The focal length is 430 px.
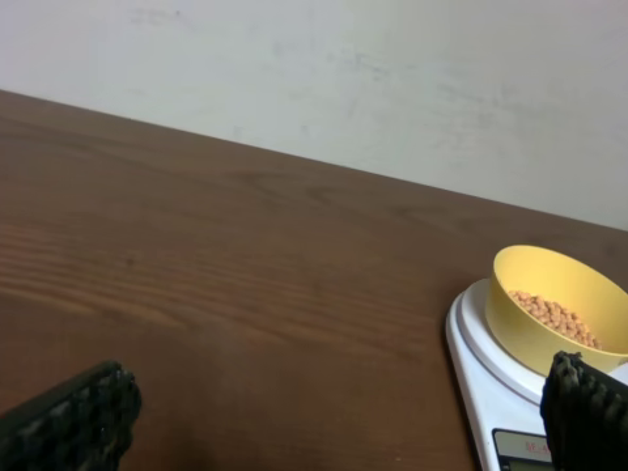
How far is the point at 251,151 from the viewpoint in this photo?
0.589m

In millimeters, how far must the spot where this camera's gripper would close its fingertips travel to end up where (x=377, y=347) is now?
250

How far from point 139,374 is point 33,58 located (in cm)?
47.9

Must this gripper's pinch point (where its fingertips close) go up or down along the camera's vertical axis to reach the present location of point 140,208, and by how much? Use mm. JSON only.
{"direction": "up", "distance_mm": 60}

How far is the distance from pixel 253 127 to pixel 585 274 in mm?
440

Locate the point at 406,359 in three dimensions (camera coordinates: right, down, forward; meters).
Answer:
(0.073, 0.097, 0.330)

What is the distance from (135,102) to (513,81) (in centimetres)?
50.6

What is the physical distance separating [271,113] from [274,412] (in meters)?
0.420

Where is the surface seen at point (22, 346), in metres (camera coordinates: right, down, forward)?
(-0.178, 0.068, 0.271)

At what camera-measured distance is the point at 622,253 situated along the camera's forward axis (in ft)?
1.963

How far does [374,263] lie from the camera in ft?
1.412

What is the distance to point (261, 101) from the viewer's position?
57.5cm

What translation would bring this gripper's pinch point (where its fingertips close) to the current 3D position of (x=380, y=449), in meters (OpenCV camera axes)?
(0.036, 0.100, 0.167)

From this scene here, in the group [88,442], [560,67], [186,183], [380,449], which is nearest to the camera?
[88,442]

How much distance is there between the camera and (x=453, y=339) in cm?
33.1

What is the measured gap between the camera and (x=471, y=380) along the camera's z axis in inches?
11.61

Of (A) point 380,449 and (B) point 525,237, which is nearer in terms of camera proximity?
(A) point 380,449

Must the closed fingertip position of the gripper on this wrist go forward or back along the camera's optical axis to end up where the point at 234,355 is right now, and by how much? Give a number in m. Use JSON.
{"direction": "forward", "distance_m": 0.205}

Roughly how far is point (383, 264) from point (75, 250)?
0.275m

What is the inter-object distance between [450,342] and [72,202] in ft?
1.173

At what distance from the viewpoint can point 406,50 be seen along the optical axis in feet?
1.760

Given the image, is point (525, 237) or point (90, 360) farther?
point (525, 237)

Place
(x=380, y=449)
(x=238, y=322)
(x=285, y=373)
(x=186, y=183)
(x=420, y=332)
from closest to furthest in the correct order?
(x=380, y=449) → (x=285, y=373) → (x=238, y=322) → (x=420, y=332) → (x=186, y=183)

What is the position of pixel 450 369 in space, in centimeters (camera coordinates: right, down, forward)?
(10.9, 10.7, 33.1)

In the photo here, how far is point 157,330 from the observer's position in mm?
303

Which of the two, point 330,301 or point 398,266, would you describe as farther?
point 398,266

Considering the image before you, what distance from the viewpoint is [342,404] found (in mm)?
284
